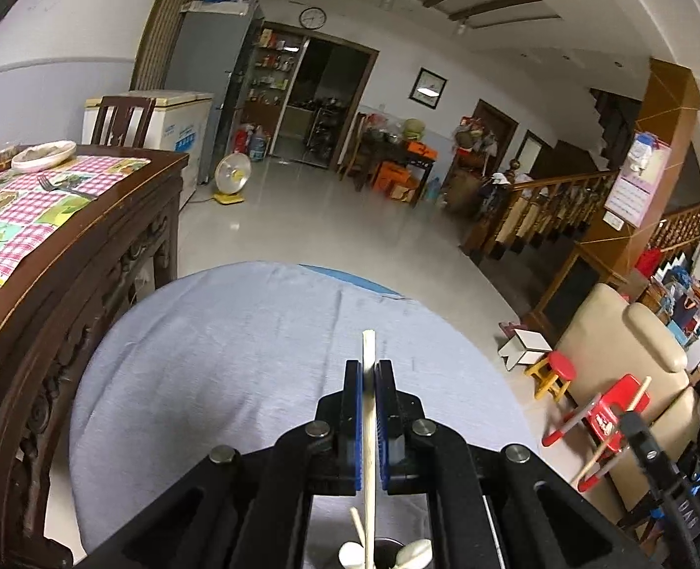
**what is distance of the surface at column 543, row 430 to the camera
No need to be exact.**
131 centimetres.

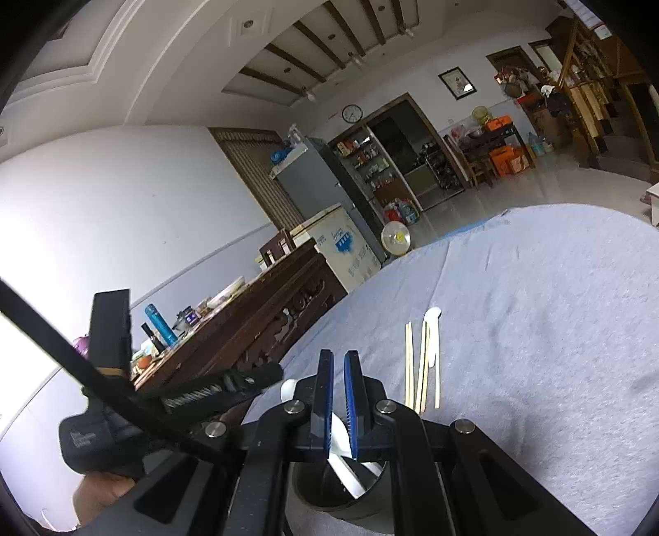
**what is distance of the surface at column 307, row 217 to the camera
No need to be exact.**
304 centimetres.

